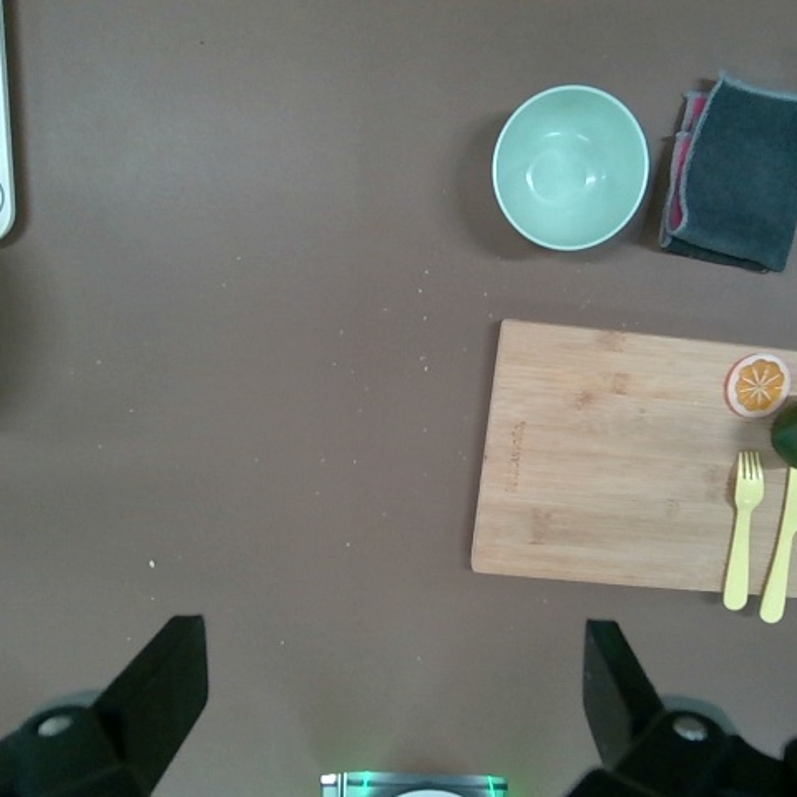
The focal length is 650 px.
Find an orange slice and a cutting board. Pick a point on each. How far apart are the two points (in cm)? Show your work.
Orange slice: pixel (756, 386), depth ~ 56.6 cm
Cutting board: pixel (655, 457), depth ~ 58.2 cm
Gap in the image plane ~ 10.7 cm
Depth gap = 58.2 - 56.6 = 1.6 cm
Straight-line distance = sqrt(gap in the image plane**2 + depth gap**2) = sqrt(10.7**2 + 1.6**2) = 10.8 cm
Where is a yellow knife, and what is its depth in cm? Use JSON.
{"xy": [782, 540], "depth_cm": 60.0}
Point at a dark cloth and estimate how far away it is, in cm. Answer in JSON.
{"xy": [743, 168], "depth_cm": 52.4}
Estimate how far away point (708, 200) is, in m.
0.519
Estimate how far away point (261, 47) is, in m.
0.513
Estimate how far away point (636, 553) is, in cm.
60.4
